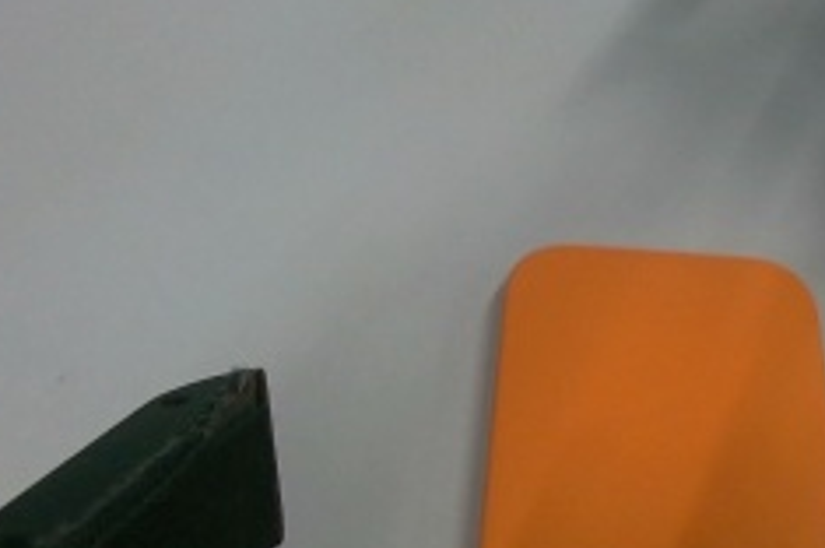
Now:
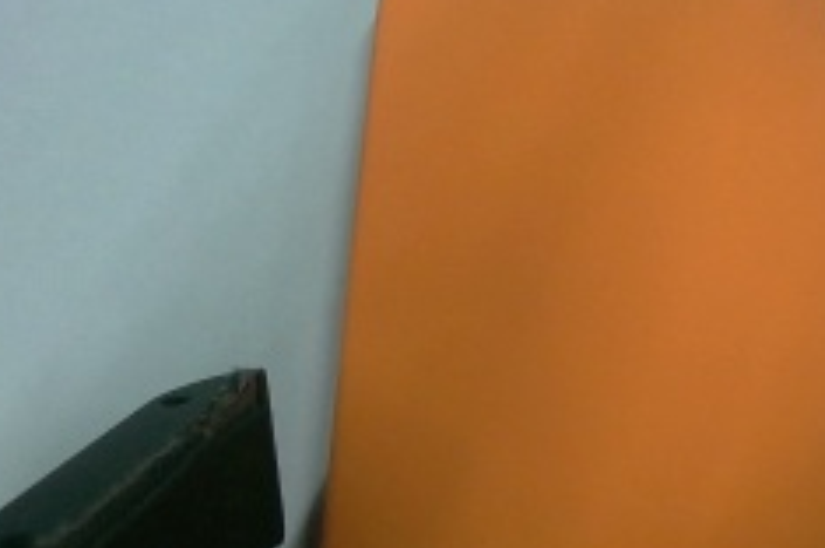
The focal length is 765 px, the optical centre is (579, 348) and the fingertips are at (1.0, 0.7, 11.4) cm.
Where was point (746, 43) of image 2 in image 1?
[750, 327]
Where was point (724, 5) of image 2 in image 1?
[737, 299]
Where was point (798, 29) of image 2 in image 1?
[786, 320]
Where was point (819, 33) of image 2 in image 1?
[800, 323]
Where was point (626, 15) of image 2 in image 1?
[671, 301]
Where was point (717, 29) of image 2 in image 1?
[732, 316]
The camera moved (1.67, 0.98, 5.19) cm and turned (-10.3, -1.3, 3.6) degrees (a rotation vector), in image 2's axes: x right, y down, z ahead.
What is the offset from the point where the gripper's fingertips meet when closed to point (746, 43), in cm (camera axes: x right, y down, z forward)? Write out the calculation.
Same point in image 1: (750, 327)
Lens distortion: small
Corrected for the turn = (750, 327) rotated by (10.3, 1.3, -3.6) degrees = (766, 175)
Parallax in y = 175 − 43 = 132 px
Pixels from centre = 175 − 348 = -173 px
Depth = (focal length × move down − pixels from centre × move ahead) ÷ parallax = (765 × 0.98 − (-173) × 5.19) ÷ 132 = (749.7 − (-897.87)) ÷ 132 = 1647.57 ÷ 132 = 12.5 cm
Right of the camera = (x − centre x) × depth ÷ focal length = (746 − 579) × 12.5 ÷ 765 = 2.7 cm
Down from the camera = (y − centre y) × depth ÷ focal length = (43 − 348) × 12.5 ÷ 765 = -5.0 cm
From the fingertips = (right, down, depth) − fingertips = (2.7, -5.0, 12.5) − (1.0, 0.7, 11.4) = (1.7, -5.7, 1.1) cm
Between the fingers? no
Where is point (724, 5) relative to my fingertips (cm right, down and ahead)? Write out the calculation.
Same point in image 1: (737, 299)
Lens distortion: small
Corrected for the turn = (737, 299) rotated by (10.3, 1.3, -3.6) degrees = (752, 146)
Parallax in y = 146 − 5 = 141 px
Pixels from centre = 146 − 348 = -202 px
Depth = (focal length × move down − pixels from centre × move ahead) ÷ parallax = (765 × 0.98 − (-202) × 5.19) ÷ 141 = (749.7 − (-1048.38)) ÷ 141 = 1798.08 ÷ 141 = 12.8 cm
Right of the camera = (x − centre x) × depth ÷ focal length = (724 − 579) × 12.8 ÷ 765 = 2.4 cm
Down from the camera = (y − centre y) × depth ÷ focal length = (5 − 348) × 12.8 ÷ 765 = -5.7 cm
From the fingertips = (right, down, depth) − fingertips = (2.4, -5.7, 12.8) − (1.0, 0.7, 11.4) = (1.4, -6.4, 1.4) cm
Between the fingers? no
